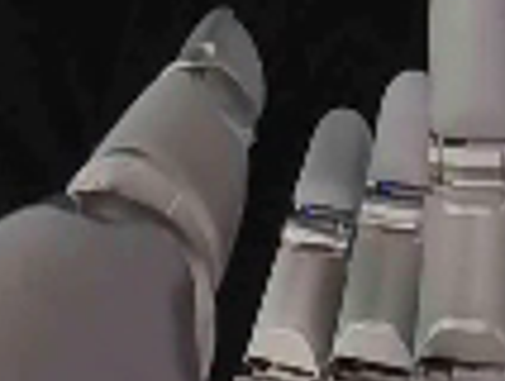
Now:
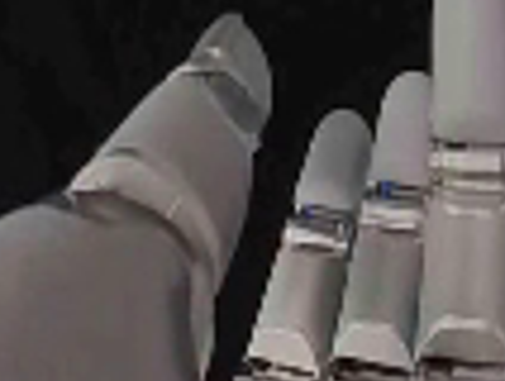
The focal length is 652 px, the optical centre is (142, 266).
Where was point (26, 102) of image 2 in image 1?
out of view
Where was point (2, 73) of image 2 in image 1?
out of view
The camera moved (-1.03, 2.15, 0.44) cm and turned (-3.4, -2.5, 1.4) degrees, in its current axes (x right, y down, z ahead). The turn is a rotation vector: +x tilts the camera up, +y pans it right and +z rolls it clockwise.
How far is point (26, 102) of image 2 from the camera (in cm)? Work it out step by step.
In image 1: out of view, so can't triangulate
Depth by eye ~ 62.5 cm
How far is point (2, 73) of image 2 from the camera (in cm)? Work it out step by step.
In image 1: out of view, so can't triangulate
Depth by eye ~ 62.9 cm
